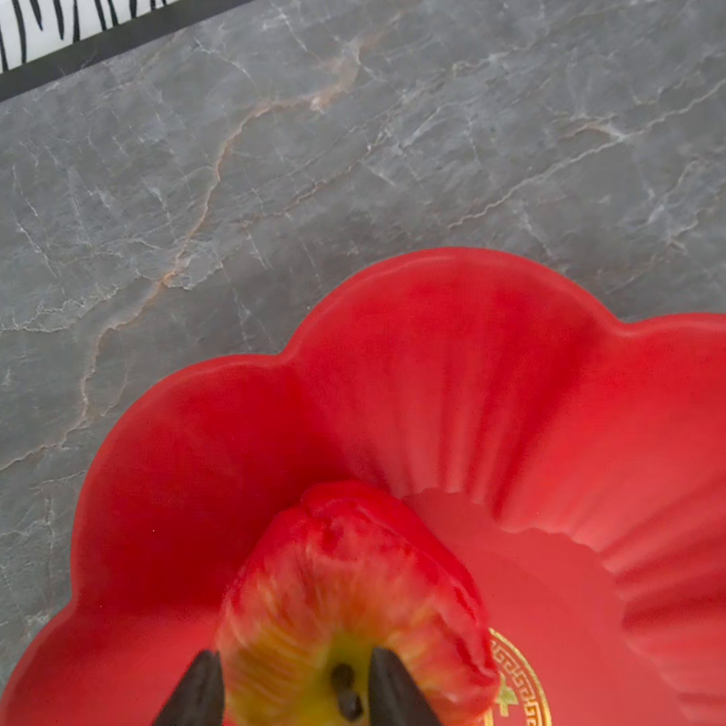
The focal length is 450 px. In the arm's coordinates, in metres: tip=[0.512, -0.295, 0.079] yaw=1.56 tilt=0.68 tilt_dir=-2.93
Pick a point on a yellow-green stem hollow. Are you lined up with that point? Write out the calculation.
Yellow-green stem hollow: pixel (325, 664)
Going straight down, the gripper lands at: (293, 674)
Offset right in the picture ≈ 0.007 m
Offset up in the picture ≈ 0.002 m
Picture right, in the arm's axes = (cos(yaw), sin(yaw)) = (cos(1.56), sin(1.56)) = (0.011, 1.000)
Picture up, in the arm's axes = (-sin(yaw), cos(yaw)) = (-1.000, 0.011)
Move = offset right * picture right + offset up * picture up = 0.007 * (0.011, 1.000) + 0.002 * (-1.000, 0.011) = (-0.002, 0.007) m
Goal = tip + move = (0.512, -0.295) + (-0.002, 0.007) = (0.510, -0.288) m
Distance to move = sqrt((-0.002)^2 + 0.007^2) = 0.007 m
Lined up (within 0.02 m)? 0.007 < 0.02, so yes
